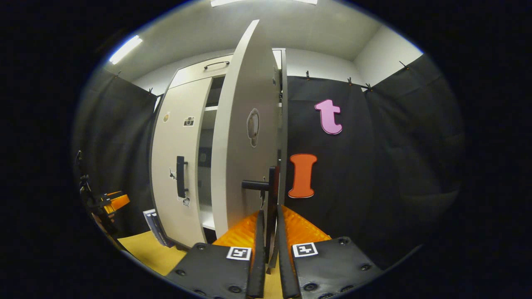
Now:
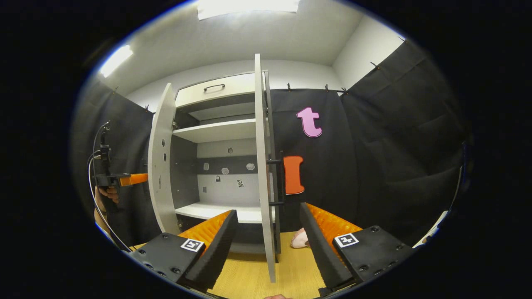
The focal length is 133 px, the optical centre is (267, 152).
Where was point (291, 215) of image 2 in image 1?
hidden
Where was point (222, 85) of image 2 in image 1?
[225, 62]
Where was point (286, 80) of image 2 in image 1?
[305, 68]
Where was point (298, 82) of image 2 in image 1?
[318, 72]
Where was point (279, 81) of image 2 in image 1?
[297, 69]
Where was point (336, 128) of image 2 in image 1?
[357, 127]
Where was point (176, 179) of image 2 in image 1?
hidden
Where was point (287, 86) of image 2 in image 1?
[306, 74]
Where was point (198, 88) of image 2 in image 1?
[198, 67]
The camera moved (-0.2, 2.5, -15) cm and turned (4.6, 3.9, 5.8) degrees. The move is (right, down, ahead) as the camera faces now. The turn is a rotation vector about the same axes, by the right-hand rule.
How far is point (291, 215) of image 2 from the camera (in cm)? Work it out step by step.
In image 1: hidden, so can't triangulate
Depth by eye ~ 92.0 cm
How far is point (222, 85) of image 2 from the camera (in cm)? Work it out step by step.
In image 1: (225, 62)
Lens distortion: too large to triangulate
Depth by eye ~ 57.7 cm
